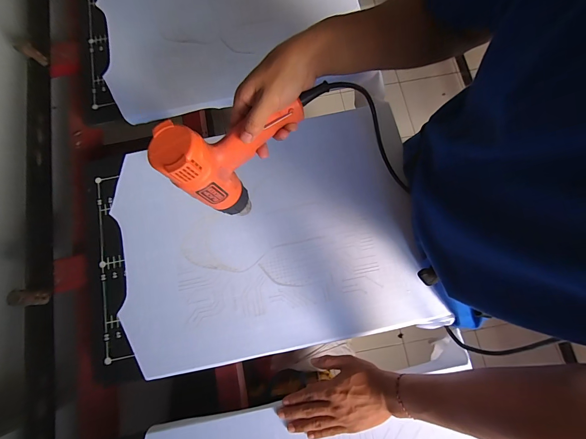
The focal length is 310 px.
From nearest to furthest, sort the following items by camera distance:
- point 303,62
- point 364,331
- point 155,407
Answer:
point 303,62
point 364,331
point 155,407

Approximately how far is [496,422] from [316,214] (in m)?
0.363

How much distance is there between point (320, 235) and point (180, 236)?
25.0 centimetres

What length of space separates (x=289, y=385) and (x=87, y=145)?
35.29 inches

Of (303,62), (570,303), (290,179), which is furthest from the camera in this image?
(290,179)

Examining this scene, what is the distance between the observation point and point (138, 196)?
1.832 ft

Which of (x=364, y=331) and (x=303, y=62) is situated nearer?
(x=303, y=62)

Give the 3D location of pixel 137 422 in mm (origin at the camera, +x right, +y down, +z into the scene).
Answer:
(-334, 436, 657)

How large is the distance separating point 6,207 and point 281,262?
61.1cm

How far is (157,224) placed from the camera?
55.1cm

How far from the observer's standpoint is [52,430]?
19.37 inches

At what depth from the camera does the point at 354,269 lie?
1.725 feet

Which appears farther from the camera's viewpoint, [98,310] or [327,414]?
[98,310]

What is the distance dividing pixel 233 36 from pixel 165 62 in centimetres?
15.4

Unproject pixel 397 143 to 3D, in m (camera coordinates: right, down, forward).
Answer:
(0.201, -0.146, 0.586)

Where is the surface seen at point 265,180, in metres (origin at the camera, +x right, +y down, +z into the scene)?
(-0.050, -0.070, 0.555)

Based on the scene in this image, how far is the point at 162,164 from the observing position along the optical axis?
335 millimetres

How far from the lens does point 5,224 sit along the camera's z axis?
640 millimetres

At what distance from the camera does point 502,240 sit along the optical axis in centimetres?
27.5

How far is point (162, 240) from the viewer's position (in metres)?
0.544

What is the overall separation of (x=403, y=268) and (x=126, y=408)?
0.656 m

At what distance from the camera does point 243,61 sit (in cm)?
63.6
